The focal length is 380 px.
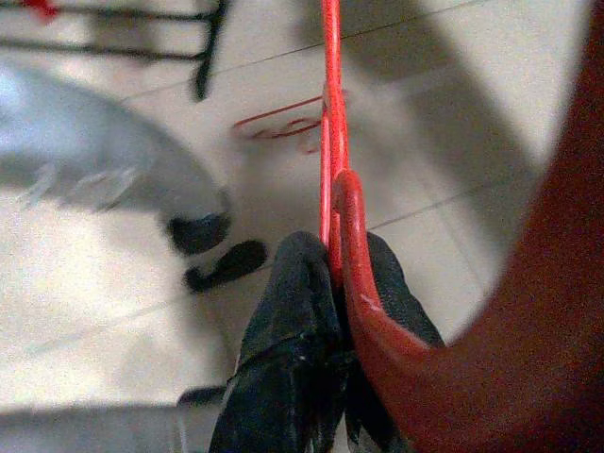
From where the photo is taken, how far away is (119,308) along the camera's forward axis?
0.737 m

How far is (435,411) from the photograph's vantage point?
0.187ft

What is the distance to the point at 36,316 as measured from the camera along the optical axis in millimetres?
739

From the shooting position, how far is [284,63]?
0.991 m

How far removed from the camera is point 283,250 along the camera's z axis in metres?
0.080

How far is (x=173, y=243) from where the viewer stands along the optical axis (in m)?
0.496

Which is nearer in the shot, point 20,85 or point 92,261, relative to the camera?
point 20,85

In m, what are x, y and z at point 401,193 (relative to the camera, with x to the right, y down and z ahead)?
(0.231, -0.064, 0.890)

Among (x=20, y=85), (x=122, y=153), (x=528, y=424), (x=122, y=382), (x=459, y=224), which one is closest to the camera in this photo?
(x=528, y=424)

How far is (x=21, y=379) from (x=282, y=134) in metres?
0.710

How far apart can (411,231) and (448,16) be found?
64.1 cm

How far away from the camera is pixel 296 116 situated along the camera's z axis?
92.8cm

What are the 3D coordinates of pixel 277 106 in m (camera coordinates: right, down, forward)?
(-0.057, -0.283, 0.943)

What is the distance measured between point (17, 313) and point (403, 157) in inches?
34.52

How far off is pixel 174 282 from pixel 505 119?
85.6 cm

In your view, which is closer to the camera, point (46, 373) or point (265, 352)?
point (265, 352)

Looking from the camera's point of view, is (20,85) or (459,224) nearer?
(20,85)

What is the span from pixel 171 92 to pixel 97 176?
73.8cm

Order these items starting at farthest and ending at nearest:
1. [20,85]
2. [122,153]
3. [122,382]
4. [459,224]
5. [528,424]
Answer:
[459,224]
[122,382]
[122,153]
[20,85]
[528,424]

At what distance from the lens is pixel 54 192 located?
1.024 ft

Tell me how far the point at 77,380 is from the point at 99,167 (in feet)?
1.840

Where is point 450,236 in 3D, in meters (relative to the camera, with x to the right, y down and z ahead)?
(0.334, 0.033, 0.860)

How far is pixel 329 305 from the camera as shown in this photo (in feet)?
0.217
